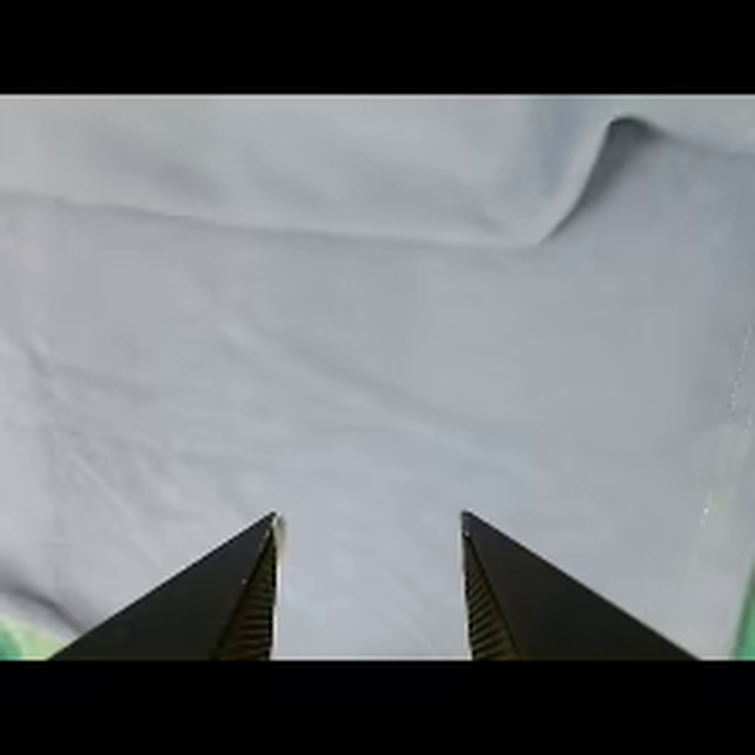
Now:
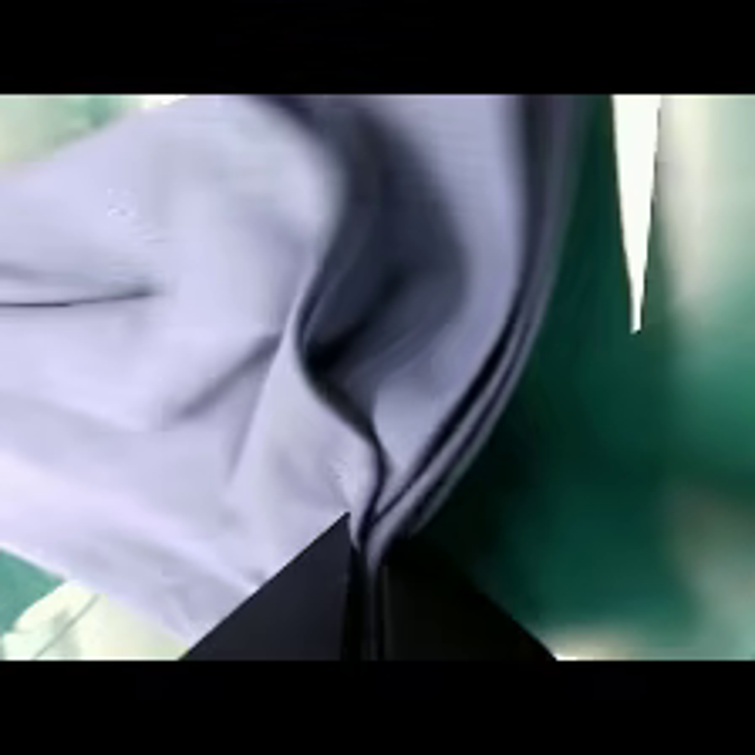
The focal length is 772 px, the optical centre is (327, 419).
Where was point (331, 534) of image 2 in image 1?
on the gripper
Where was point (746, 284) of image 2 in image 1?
out of view
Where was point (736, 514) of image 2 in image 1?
out of view
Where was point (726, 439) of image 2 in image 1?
out of view
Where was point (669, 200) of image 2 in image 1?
out of view
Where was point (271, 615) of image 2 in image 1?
on the gripper
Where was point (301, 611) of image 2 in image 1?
on the gripper
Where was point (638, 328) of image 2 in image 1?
out of view
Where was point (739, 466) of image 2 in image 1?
out of view
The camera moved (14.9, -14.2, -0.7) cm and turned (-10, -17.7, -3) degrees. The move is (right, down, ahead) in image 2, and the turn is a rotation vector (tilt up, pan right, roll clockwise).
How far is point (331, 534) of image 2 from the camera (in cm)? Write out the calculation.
In image 1: it moves with the camera, so can't triangulate
Depth ~ 15.3 cm
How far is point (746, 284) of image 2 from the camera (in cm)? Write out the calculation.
In image 1: out of view, so can't triangulate
Depth ~ 15.7 cm
